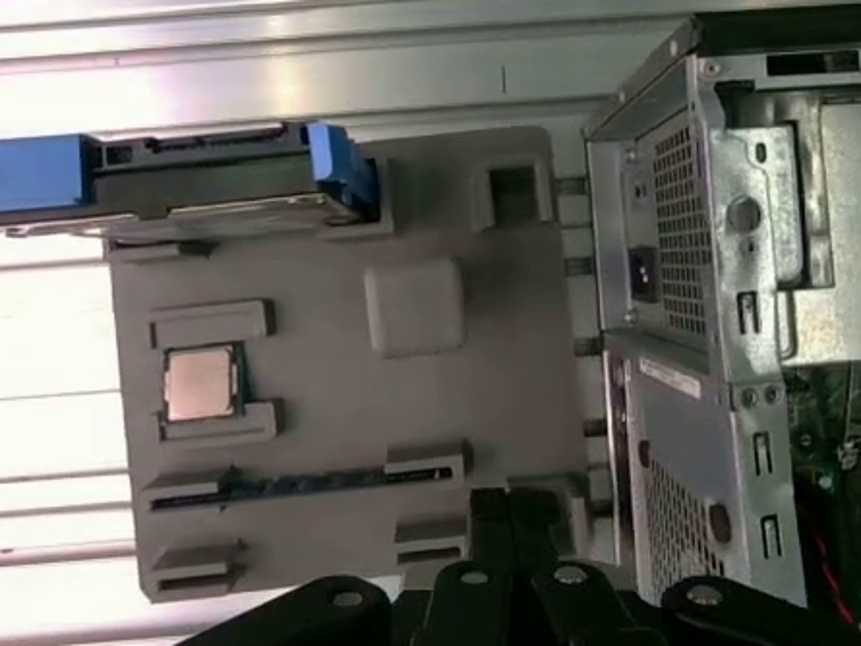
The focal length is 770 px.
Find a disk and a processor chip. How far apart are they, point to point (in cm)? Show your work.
Disk: pixel (157, 171), depth ≈ 22.2 cm
Processor chip: pixel (200, 383), depth ≈ 35.5 cm
Difference across the image ≈ 9.4 cm
Depth difference = 35.5 − 22.2 = 13.3 cm
Straight-line distance = √(difference across the image² + depth difference²) = √(9.4² + 13.3²) = 16.3 cm
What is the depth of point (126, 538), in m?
0.369
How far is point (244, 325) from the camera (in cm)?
35.9
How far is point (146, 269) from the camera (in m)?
0.366
